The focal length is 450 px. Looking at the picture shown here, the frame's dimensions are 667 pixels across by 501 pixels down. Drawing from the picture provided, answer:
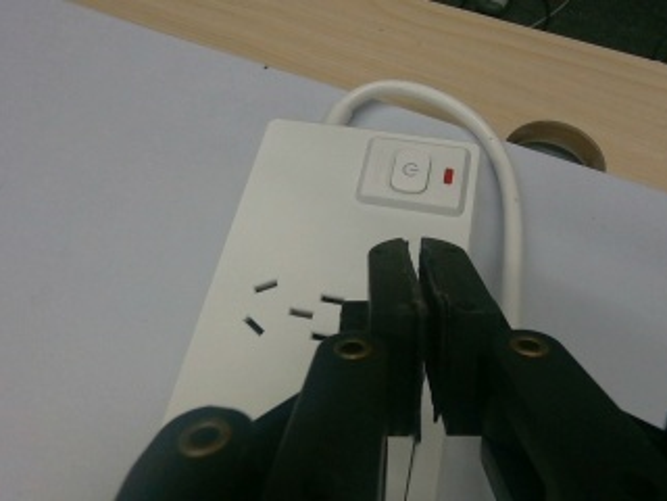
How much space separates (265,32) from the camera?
0.895 feet

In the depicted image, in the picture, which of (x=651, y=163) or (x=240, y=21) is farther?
(x=240, y=21)

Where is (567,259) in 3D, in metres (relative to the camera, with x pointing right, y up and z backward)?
(0.091, -0.004, -0.167)

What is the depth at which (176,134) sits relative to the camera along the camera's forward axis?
0.721ft

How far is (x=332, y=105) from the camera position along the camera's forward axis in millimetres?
215

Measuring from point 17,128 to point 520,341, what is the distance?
0.847 ft

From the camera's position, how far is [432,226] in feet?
0.509

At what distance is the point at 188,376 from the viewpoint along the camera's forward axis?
0.147 metres

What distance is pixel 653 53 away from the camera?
98.2cm

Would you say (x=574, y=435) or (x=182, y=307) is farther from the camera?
(x=182, y=307)

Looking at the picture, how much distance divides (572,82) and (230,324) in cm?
21.1

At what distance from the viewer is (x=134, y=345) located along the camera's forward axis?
0.589 feet

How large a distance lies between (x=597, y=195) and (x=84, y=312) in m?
0.211

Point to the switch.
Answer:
(409, 174)

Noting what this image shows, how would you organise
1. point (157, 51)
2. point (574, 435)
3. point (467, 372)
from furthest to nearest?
point (157, 51)
point (467, 372)
point (574, 435)

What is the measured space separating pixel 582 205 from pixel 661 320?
5.2 centimetres

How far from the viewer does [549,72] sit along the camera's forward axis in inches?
9.21

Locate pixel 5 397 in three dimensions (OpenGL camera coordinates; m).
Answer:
(-0.121, -0.054, -0.178)
